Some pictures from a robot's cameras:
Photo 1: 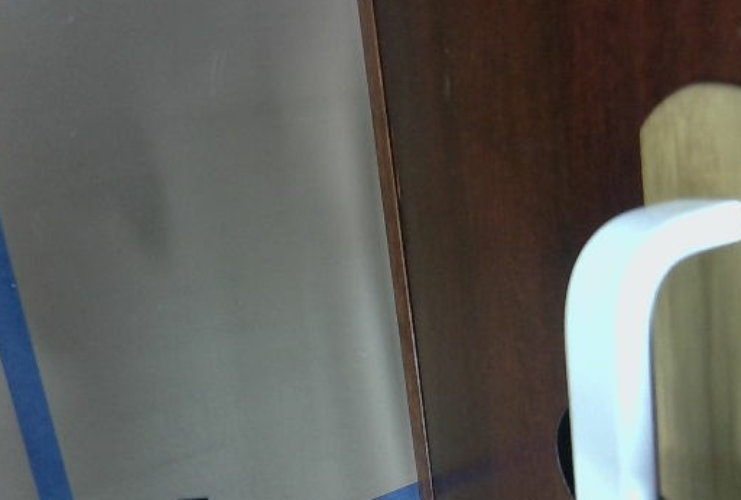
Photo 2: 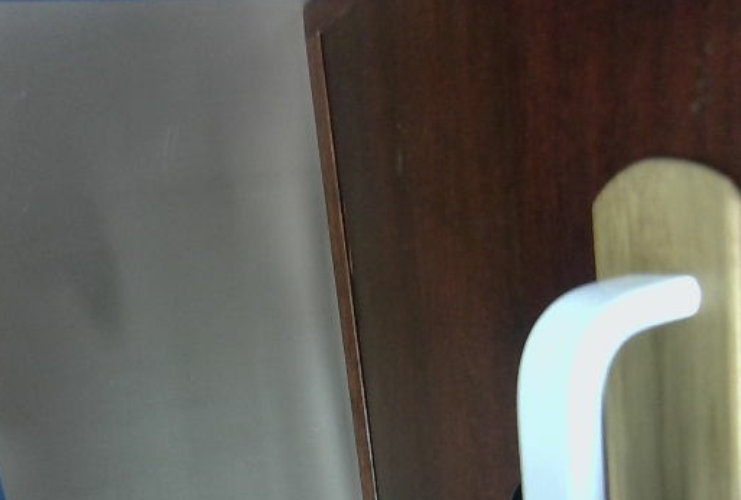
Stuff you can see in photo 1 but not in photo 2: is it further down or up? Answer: down
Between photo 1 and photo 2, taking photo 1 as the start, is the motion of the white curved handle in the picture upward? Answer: no
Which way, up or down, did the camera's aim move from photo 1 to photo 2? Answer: up
